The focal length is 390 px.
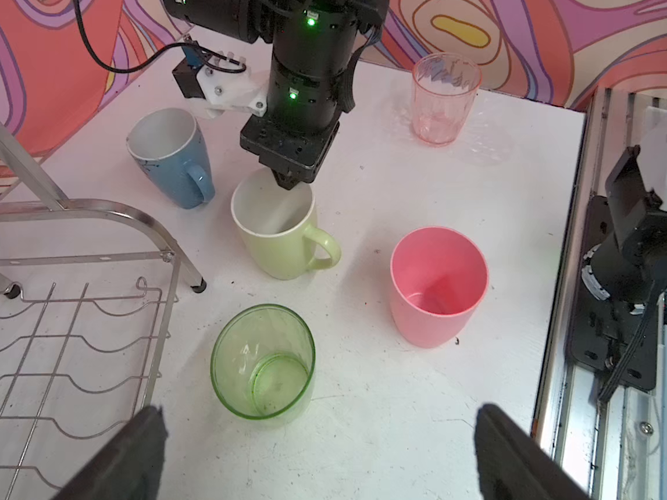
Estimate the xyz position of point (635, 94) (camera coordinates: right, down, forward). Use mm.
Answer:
(432, -211, 556)

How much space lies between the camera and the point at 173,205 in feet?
1.68

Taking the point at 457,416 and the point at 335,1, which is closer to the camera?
the point at 335,1

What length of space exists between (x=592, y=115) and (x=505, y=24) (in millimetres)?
173

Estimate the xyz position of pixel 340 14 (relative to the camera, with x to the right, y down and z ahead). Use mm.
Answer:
(4, -136, 227)

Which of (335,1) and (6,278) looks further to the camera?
(6,278)

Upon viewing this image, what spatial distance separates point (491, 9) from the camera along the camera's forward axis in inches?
21.54

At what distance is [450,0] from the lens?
22.07 inches

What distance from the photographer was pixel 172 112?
45.5cm

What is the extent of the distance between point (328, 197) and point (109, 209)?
0.26 meters

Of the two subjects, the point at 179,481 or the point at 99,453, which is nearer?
the point at 99,453

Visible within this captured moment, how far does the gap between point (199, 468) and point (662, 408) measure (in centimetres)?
40.9

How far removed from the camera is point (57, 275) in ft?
1.55

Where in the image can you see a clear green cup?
[264, 364]

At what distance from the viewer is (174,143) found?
0.48 m

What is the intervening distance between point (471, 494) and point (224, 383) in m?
0.22

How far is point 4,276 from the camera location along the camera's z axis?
443 millimetres

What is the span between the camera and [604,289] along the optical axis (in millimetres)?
399
